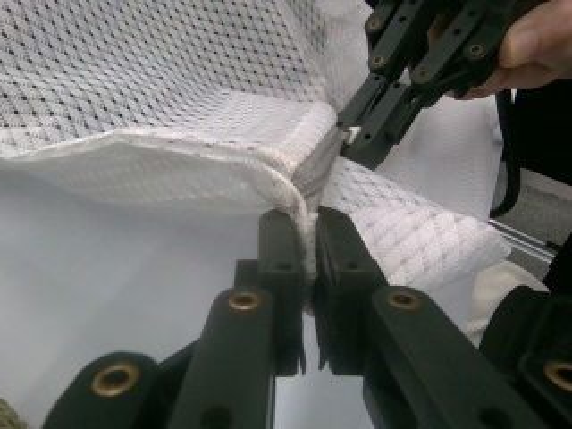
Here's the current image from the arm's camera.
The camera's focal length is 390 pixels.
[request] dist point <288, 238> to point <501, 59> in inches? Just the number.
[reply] 5.8
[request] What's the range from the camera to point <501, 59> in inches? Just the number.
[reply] 6.9
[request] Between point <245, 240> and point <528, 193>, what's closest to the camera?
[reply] point <245, 240>
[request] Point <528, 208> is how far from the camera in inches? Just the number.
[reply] 53.0
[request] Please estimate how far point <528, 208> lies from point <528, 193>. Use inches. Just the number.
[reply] 3.3
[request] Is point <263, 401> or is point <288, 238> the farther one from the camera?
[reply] point <288, 238>
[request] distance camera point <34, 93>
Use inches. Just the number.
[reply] 8.0
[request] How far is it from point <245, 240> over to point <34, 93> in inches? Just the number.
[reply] 5.5
